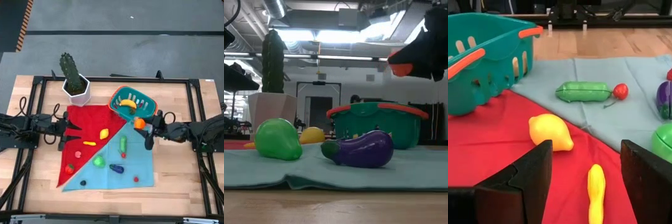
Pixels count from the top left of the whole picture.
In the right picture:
Query: Could you tell me how far to the left or right the small red fruit at (621, 91) is from the fingers?
Result: 2.8 inches right
Query: Measure how far the red cloth at (461, 146) is from the gripper's fingertips.
Result: 7.9 inches
Query: Find: distance between gripper tips and the purple eggplant at (669, 99).
Result: 9.0 inches
Query: State the distance between the gripper fingertips and the green cucumber at (583, 91).
Result: 8.3 inches
Query: How far is the lemon at (549, 132) displaced sideways from the gripper fingers?
Result: 1.3 inches left
Query: Estimate how far from the lens the thin yellow vegetable at (595, 191) is.
Result: 7.6 inches
